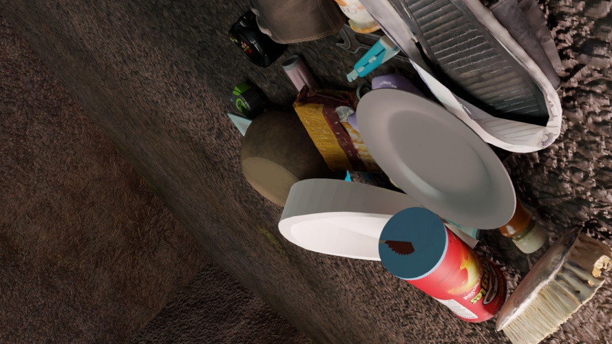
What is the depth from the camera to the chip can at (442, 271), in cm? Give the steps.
Edges: (385, 224), (504, 302)
Real size parallel to the image plane ≈ 17.2 cm
Size in pixels = √((504 - 385)² + (302 - 224)²) = 142 px
Focal length ≈ 630 px
Distance = focal length · real size / size in pixels = 630 · 17.2 / 142 = 76.3 cm
